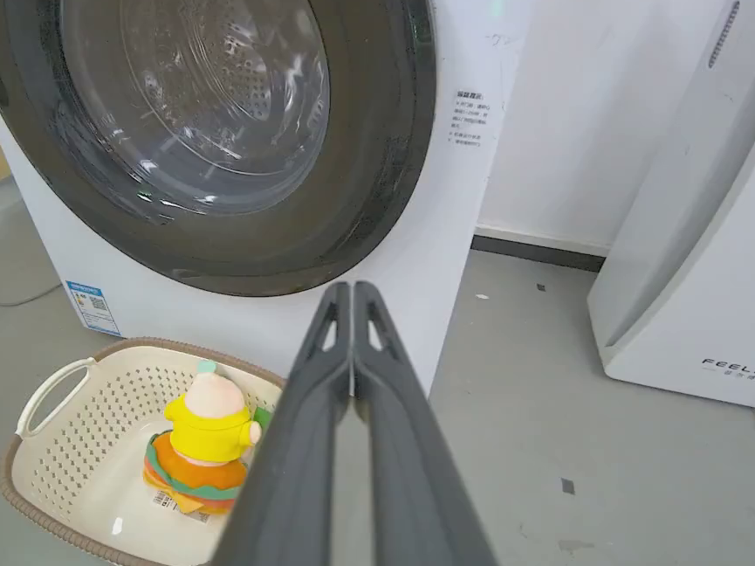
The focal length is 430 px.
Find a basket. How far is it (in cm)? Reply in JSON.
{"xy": [72, 482], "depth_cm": 53.0}
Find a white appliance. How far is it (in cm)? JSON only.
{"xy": [747, 301], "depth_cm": 56.6}
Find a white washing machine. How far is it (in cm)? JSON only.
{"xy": [246, 105], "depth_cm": 46.8}
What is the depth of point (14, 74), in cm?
45.0
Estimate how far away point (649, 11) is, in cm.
67.6
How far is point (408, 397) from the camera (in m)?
0.073
